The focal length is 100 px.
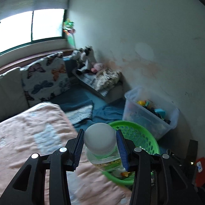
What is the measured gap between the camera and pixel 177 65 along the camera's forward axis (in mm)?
565

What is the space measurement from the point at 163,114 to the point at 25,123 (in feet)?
3.13

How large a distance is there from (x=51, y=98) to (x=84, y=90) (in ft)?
1.35

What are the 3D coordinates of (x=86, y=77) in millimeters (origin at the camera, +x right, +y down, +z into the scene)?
(-196, -302, 1142)

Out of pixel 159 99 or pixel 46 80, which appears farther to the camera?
pixel 46 80

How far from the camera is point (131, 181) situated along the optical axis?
216 mm

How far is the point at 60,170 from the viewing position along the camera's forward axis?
5.0 cm

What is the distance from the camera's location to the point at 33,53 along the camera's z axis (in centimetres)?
120.8

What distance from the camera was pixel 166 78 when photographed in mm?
679

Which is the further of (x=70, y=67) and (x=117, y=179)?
(x=70, y=67)

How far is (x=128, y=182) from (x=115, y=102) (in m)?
0.86

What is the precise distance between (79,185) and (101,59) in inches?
48.66

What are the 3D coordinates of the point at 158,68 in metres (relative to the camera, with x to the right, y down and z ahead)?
(0.482, -0.298, 0.708)

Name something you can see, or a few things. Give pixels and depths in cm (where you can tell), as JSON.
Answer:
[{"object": "clear plastic bottle", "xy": [101, 145]}, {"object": "green basket", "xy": [140, 134], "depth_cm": 40.6}, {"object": "pink blanket", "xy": [20, 142], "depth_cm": 25.9}]

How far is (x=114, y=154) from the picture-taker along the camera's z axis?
0.12 m

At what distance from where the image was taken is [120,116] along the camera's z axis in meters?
0.86

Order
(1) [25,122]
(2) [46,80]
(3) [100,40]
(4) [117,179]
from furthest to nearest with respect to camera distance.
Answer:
(3) [100,40]
(2) [46,80]
(1) [25,122]
(4) [117,179]

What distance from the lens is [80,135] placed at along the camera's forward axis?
0.338 ft
